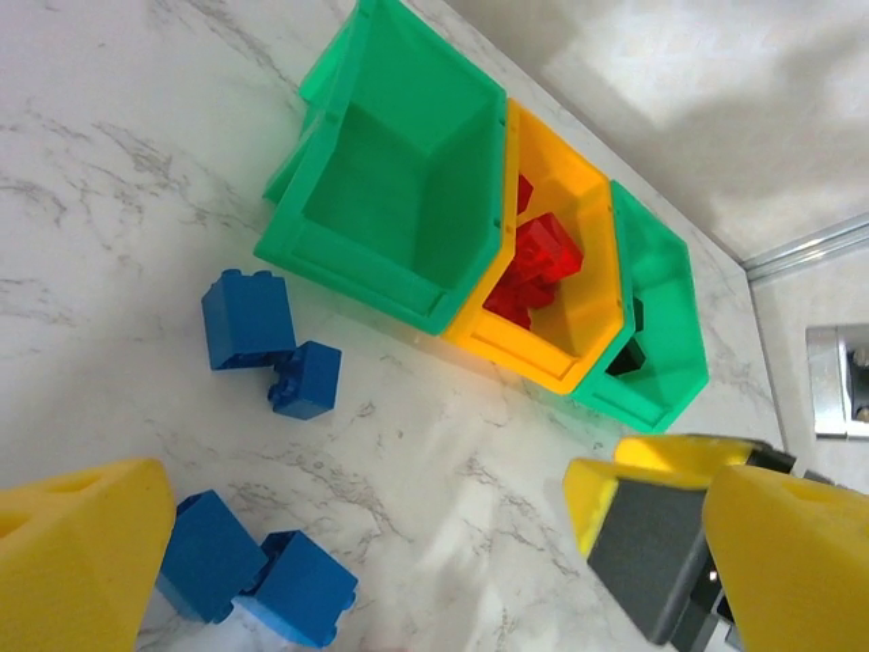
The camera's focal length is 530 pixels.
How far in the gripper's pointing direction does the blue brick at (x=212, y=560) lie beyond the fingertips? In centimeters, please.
around 6.4 cm
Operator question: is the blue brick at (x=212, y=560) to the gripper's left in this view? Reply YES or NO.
YES
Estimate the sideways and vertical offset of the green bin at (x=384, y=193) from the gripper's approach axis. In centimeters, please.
left 4.0 cm / down 3.3 cm
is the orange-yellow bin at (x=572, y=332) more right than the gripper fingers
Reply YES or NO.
YES
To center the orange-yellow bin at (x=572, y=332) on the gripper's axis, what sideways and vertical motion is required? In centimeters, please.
right 9.8 cm / down 12.8 cm
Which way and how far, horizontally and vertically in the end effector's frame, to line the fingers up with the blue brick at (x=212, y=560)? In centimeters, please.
left 8.8 cm / down 10.9 cm
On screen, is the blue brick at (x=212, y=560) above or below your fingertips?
below
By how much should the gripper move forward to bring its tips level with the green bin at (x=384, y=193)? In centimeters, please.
around 30.4 cm
